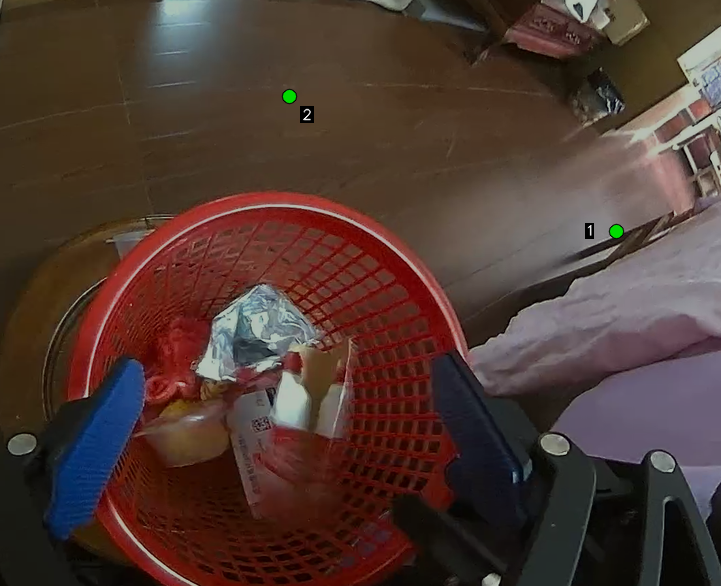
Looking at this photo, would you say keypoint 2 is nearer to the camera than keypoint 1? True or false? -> true
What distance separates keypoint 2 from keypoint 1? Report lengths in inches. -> 63.8 inches
